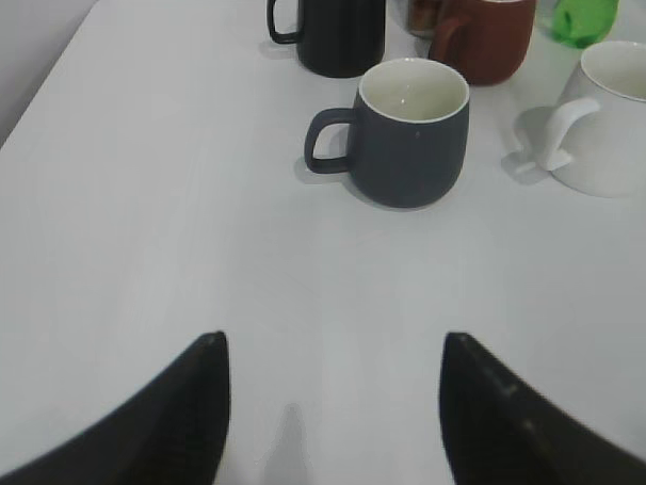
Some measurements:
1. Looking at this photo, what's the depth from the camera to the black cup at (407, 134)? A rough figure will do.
about 14 in
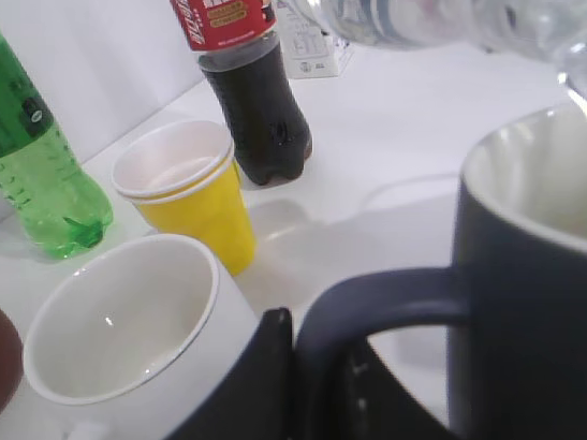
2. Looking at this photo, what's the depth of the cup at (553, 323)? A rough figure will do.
about 3 in
